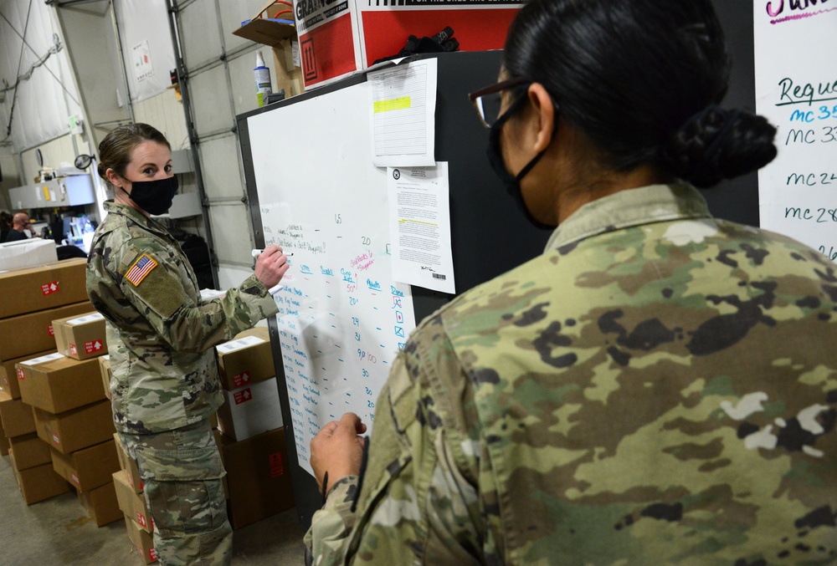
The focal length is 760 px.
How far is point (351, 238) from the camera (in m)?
1.792
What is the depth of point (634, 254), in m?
0.803
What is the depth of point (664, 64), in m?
0.798
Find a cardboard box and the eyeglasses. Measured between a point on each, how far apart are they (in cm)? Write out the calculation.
Cardboard box: pixel (258, 477), depth ≈ 277.4 cm
Eyeglasses: pixel (493, 99), depth ≈ 92.9 cm
Offset in the image plane ≈ 115.7 cm
Depth offset = 277.4 - 92.9 = 184.5 cm
Straight-line distance = √(offset in the image plane² + depth offset²) = √(115.7² + 184.5²) = 217.8 cm
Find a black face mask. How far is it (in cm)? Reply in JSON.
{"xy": [504, 171], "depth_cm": 95.0}
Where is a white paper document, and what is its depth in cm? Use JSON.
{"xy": [420, 226], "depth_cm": 155.2}
